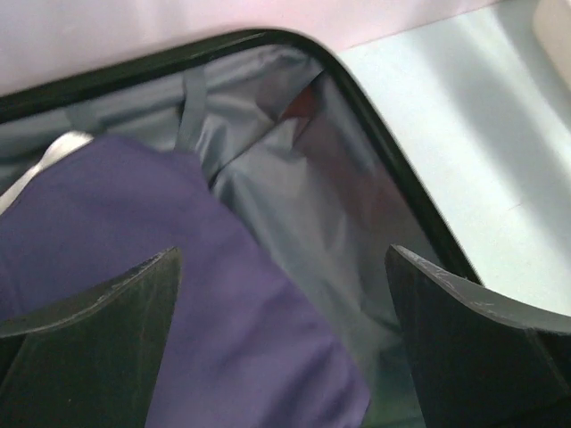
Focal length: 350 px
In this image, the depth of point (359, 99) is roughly 335 millimeters.
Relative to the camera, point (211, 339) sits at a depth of 259 millimeters.
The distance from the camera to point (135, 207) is 300 millimeters.
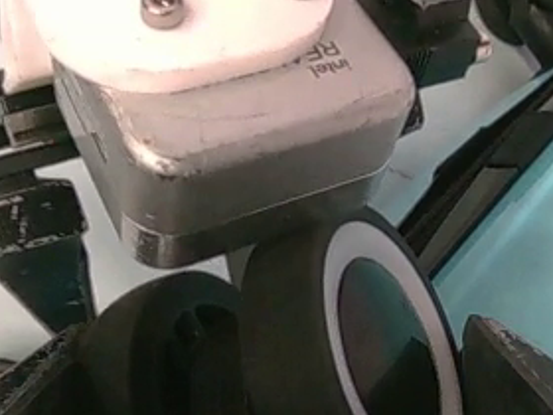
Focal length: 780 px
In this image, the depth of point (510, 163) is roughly 274 millimeters.
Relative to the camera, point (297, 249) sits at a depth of 123 millimeters.
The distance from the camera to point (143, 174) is 106 millimeters.
